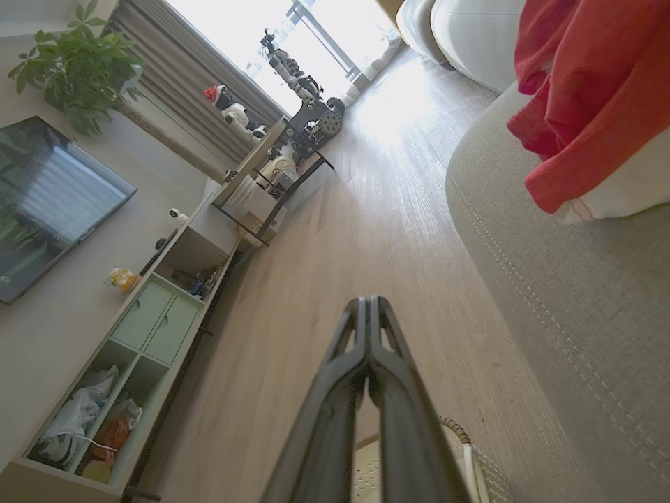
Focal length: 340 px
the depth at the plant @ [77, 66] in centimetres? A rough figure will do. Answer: 254cm
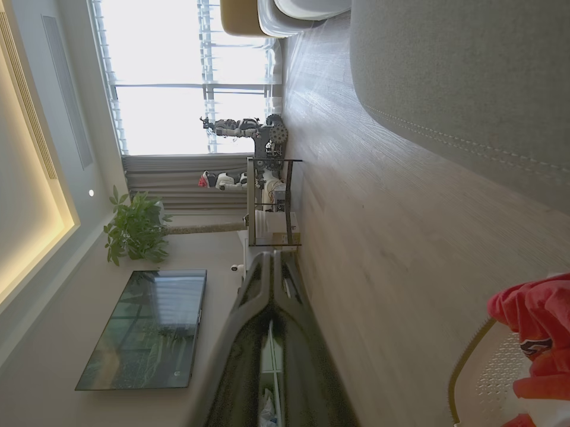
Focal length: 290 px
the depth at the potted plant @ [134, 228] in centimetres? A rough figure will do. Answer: 299cm
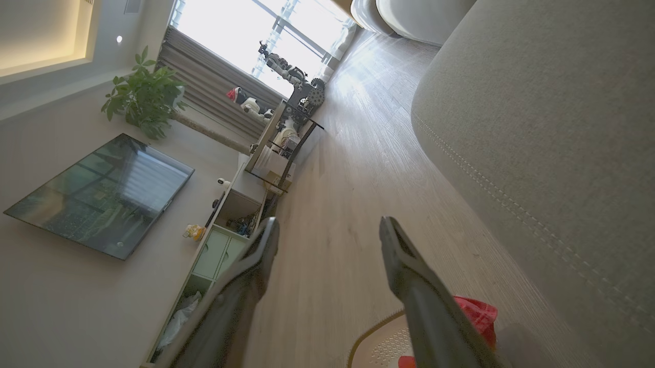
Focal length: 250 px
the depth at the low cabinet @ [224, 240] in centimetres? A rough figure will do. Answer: 187cm
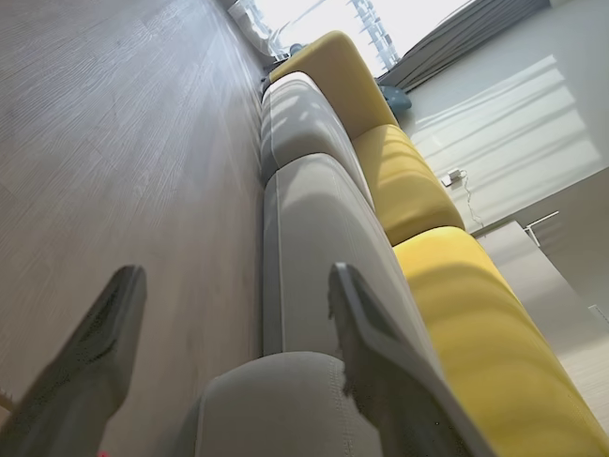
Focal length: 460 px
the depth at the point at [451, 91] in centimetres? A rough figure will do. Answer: 363cm
